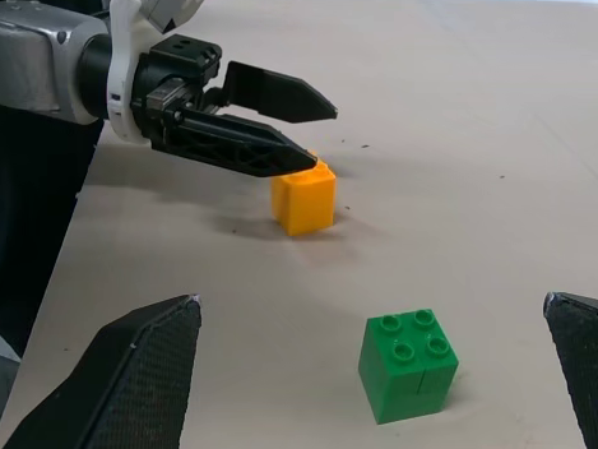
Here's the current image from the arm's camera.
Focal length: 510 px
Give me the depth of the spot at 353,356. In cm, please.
24.0 centimetres
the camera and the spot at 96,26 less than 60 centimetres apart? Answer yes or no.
yes
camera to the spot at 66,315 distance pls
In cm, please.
25.6 centimetres
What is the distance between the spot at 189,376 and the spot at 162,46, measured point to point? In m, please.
0.238 metres
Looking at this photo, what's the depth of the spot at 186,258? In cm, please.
28.8 centimetres
